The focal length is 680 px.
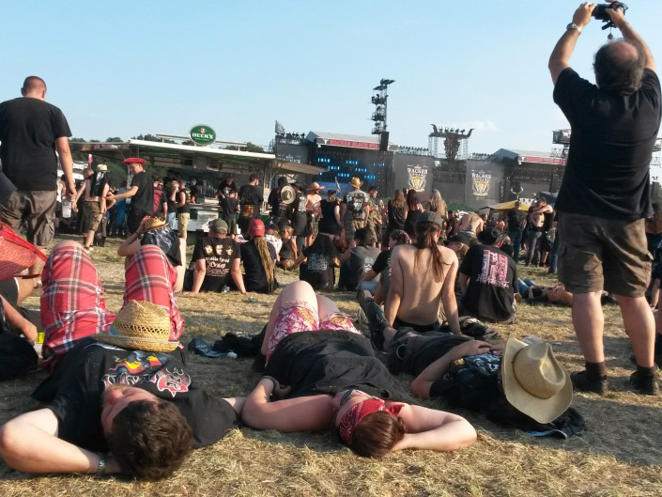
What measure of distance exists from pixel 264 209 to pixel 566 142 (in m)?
39.9

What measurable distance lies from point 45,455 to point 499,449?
1.90 m

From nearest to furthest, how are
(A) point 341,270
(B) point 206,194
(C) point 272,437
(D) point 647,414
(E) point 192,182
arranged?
(C) point 272,437
(D) point 647,414
(A) point 341,270
(E) point 192,182
(B) point 206,194

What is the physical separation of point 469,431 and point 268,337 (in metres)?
1.51

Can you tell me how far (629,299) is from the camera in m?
3.95

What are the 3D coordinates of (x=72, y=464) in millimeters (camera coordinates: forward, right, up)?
(2488, -942, -789)

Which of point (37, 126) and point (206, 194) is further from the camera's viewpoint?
point (206, 194)

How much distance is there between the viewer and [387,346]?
4821 mm

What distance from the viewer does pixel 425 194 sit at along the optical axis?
48.9 m

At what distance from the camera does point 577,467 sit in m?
2.87

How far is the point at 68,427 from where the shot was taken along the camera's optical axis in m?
2.64

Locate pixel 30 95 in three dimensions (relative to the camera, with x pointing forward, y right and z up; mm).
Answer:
(6028, -2654, 1352)

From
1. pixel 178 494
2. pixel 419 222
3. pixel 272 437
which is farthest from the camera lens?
pixel 419 222

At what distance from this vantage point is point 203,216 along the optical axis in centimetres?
1684

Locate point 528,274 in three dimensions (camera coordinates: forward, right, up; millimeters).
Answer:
(13992, 4111, -548)

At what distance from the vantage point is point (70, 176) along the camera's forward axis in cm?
671

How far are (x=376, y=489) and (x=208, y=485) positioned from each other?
2.05 feet

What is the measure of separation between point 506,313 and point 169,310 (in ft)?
12.9

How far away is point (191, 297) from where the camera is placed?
305 inches

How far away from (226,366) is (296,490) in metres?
2.03

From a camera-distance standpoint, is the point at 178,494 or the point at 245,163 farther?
the point at 245,163

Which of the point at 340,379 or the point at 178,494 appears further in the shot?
the point at 340,379

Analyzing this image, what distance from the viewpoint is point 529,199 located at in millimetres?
49010
